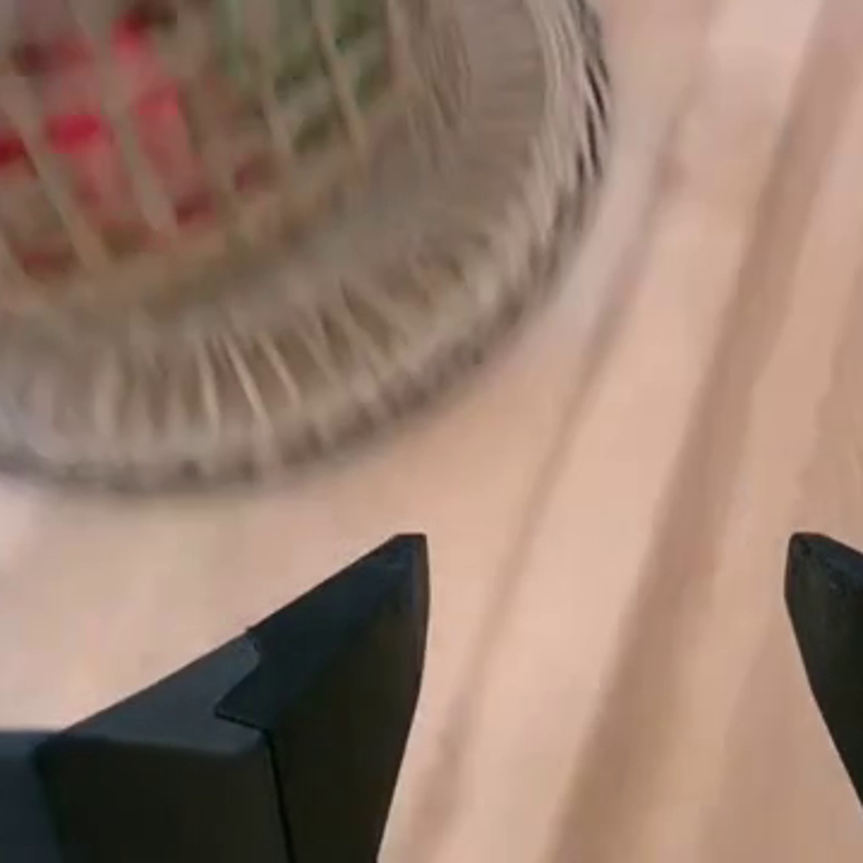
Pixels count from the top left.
How far is the basket at 188,216 from my fingertips?
Answer: Roughly 19.7 cm
